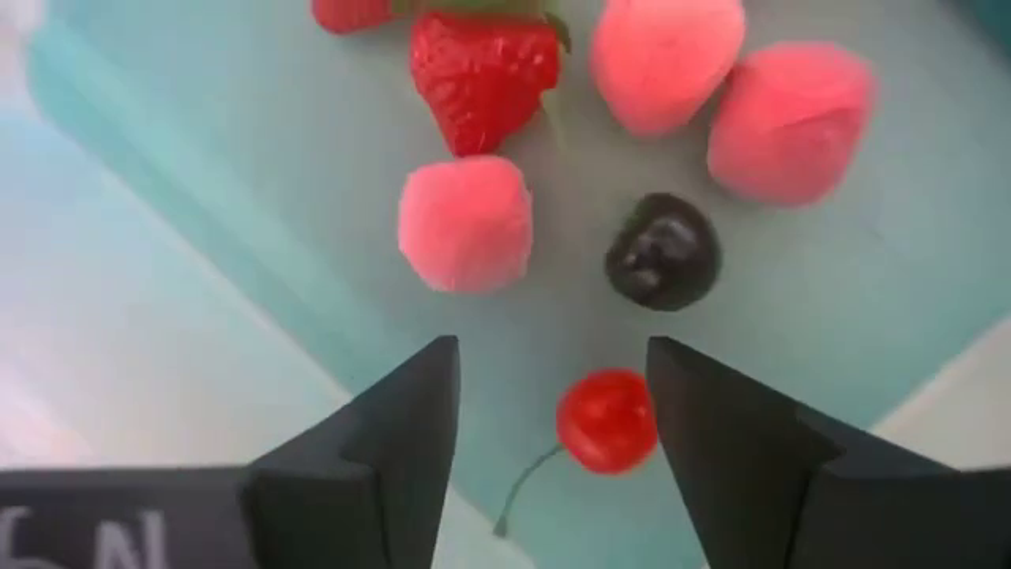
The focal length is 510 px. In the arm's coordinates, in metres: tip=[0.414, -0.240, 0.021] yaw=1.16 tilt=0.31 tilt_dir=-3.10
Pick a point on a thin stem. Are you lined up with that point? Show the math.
Thin stem: pixel (553, 452)
Where the gripper would land: (561, 347)
Gap right in the picture ≈ -0.002 m
Gap up in the picture ≈ -0.030 m
Picture right, in the arm's axes = (cos(yaw), sin(yaw)) = (cos(1.16), sin(1.16)) = (0.399, 0.917)
Picture up, in the arm's axes = (-sin(yaw), cos(yaw)) = (-0.917, 0.399)
Move = gap right × picture right + gap up × picture up = -0.002 × (0.399, 0.917) + (-0.030) × (-0.917, 0.399) = (0.027, -0.014) m
Goal = tip + move = (0.414, -0.240) + (0.027, -0.014) = (0.441, -0.254) m
Length of the move = √(0.027² + (-0.014)²) = 0.030 m
Lined up (within 0.02 m)? 0.030 ≥ 0.02, so no
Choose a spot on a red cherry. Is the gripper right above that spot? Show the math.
Red cherry: pixel (605, 408)
Where the gripper would land: (561, 347)
Gap right in the picture ≈ 0.011 m
Gap up in the picture ≈ -0.013 m
Picture right, in the arm's axes = (cos(yaw), sin(yaw)) = (cos(1.16), sin(1.16)) = (0.399, 0.917)
Picture up, in the arm's axes = (-sin(yaw), cos(yaw)) = (-0.917, 0.399)
Move = gap right × picture right + gap up × picture up = 0.011 × (0.399, 0.917) + (-0.013) × (-0.917, 0.399) = (0.016, 0.005) m
Goal = tip + move = (0.414, -0.240) + (0.016, 0.005) = (0.430, -0.235) m
Length of the move = √(0.016² + 0.005²) = 0.017 m
Lined up (within 0.02 m)? 0.017 < 0.02, so yes
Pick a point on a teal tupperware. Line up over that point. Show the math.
Teal tupperware: pixel (255, 117)
Where the gripper would land: (561, 347)
Gap right in the picture ≈ -0.084 m
Gap up in the picture ≈ 0.062 m
Picture right, in the arm's axes = (cos(yaw), sin(yaw)) = (cos(1.16), sin(1.16)) = (0.399, 0.917)
Picture up, in the arm's axes = (-sin(yaw), cos(yaw)) = (-0.917, 0.399)
Move = gap right × picture right + gap up × picture up = -0.084 × (0.399, 0.917) + 0.062 × (-0.917, 0.399) = (-0.090, -0.052) m
Goal = tip + move = (0.414, -0.240) + (-0.090, -0.052) = (0.324, -0.292) m
Length of the move = √((-0.090)² + (-0.052)²) = 0.104 m
Lined up before moving (within 0.02 m)? 0.104 ≥ 0.02, so no
